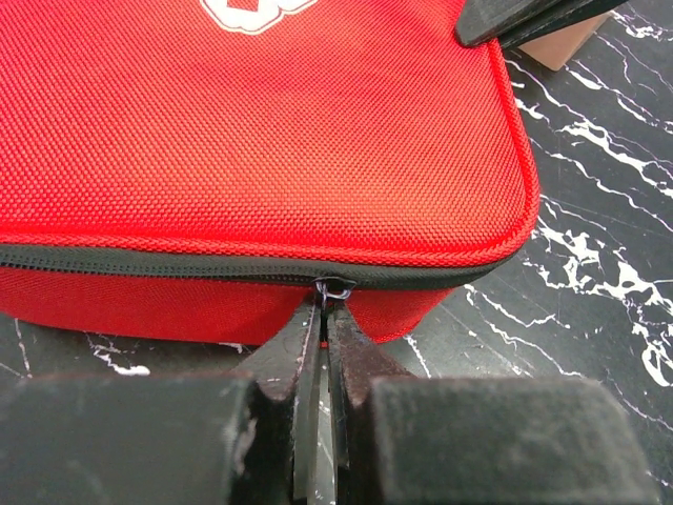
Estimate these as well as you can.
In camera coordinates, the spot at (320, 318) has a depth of 12.9 centimeters.
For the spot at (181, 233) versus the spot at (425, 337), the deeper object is the spot at (425, 337).
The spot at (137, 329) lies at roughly 17.5 centimeters from the camera.
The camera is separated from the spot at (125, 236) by 11.4 centimeters.
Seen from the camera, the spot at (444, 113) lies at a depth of 15.3 centimeters.
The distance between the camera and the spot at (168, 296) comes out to 14.1 centimeters.
